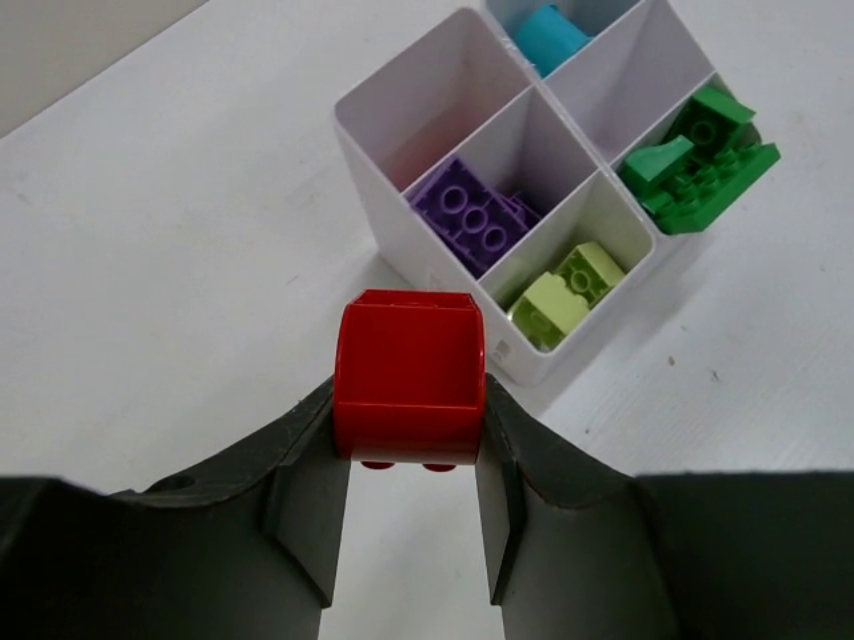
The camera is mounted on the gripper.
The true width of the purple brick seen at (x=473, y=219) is 3 centimeters.
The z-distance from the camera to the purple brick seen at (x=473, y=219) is 26 centimeters.
